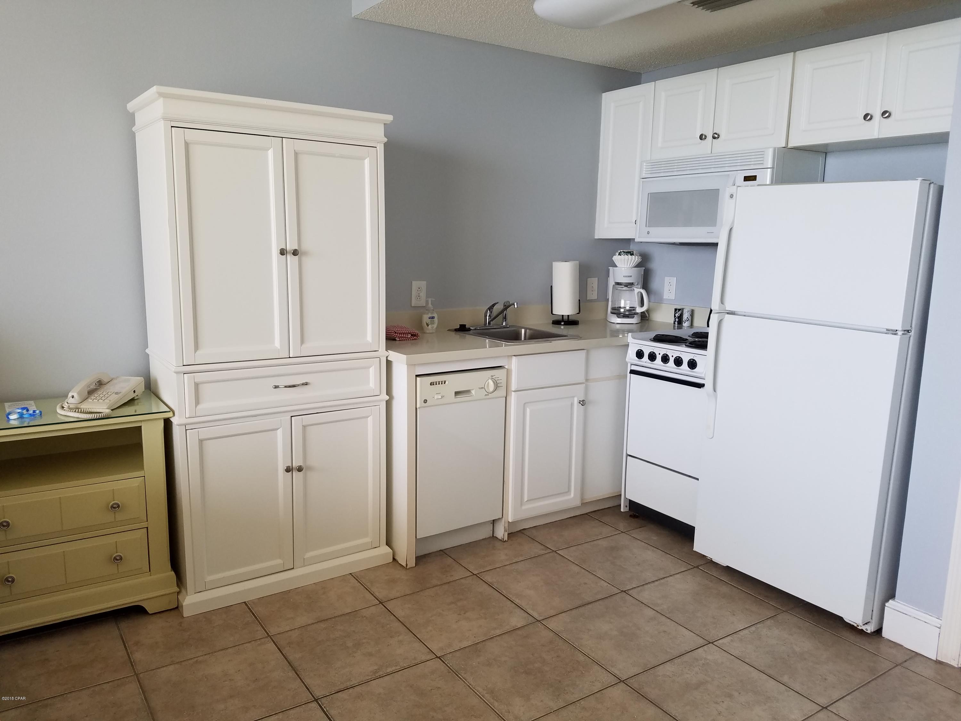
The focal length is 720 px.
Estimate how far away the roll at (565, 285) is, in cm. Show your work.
Edge pixels: (565, 261), (565, 315)
Physical span ≈ 30.1 cm
Apparent span = 315 - 261 = 54 px
Distance = focal length × physical span / apparent span = 720 × 30.1 / 54 = 401.3 cm
